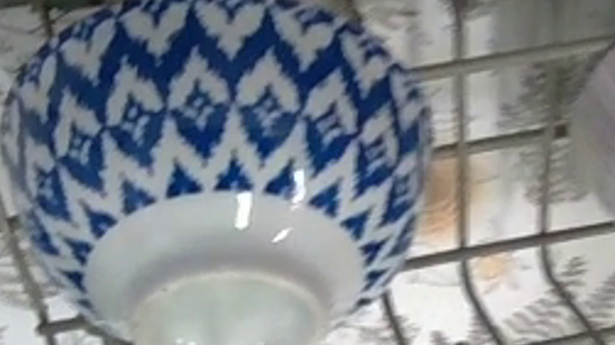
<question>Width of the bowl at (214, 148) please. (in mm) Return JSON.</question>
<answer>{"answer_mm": 99}</answer>
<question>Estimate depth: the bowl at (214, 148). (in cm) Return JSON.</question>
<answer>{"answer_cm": 21.1}</answer>
